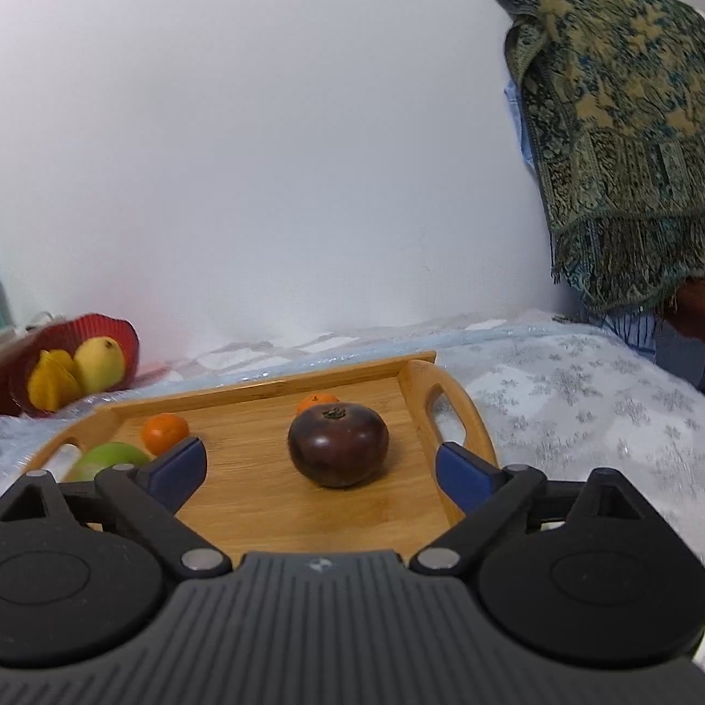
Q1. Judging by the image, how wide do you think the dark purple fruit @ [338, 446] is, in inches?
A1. 2.6 inches

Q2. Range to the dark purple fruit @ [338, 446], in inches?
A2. 9.3 inches

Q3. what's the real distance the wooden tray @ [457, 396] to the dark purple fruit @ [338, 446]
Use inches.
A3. 3.7 inches

